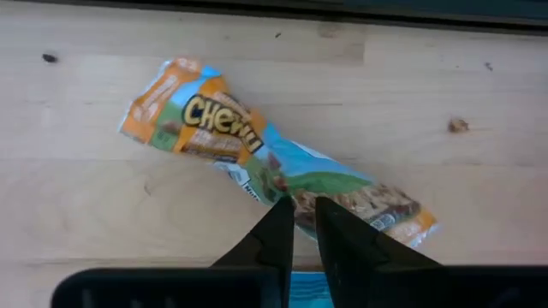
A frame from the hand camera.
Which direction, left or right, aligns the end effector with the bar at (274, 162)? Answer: left
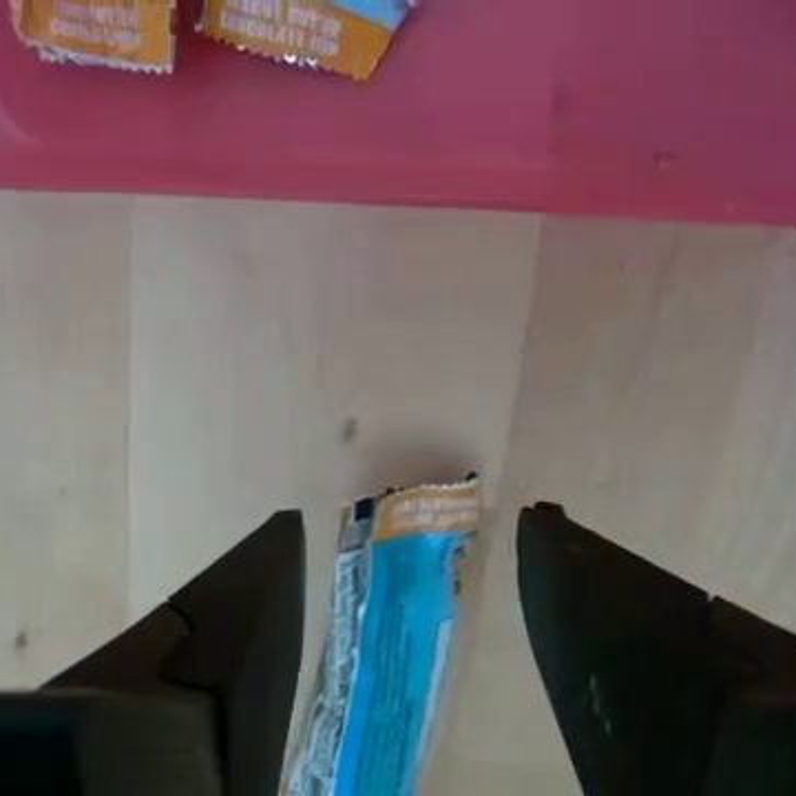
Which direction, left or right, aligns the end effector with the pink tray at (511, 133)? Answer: right
